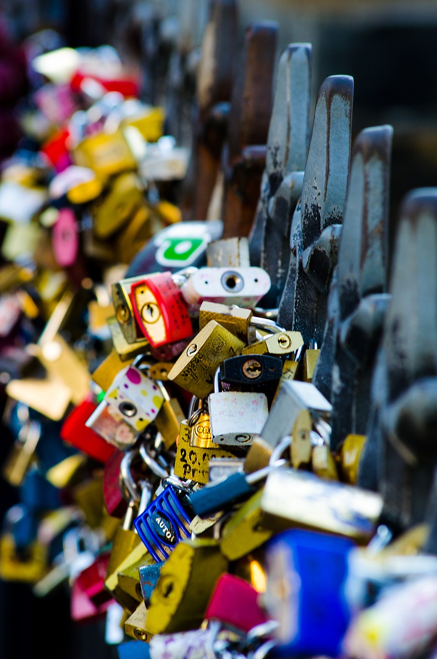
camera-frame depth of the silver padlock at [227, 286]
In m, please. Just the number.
0.669
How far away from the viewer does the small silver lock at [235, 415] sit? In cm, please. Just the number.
60.9
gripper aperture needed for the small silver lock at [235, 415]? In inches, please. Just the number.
1.3
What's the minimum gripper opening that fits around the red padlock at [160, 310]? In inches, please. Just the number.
1.6
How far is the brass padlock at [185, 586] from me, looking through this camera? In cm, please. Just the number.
54.8
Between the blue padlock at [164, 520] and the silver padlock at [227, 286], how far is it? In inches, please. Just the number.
5.3
